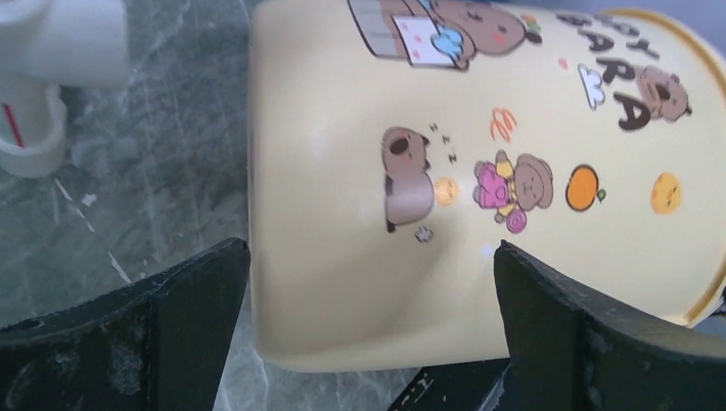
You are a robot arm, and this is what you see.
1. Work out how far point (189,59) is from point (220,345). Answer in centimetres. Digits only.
29.9
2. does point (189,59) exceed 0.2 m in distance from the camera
Yes.
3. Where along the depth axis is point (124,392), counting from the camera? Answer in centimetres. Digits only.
8.3
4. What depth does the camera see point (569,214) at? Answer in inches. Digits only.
7.2
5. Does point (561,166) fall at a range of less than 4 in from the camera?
No.
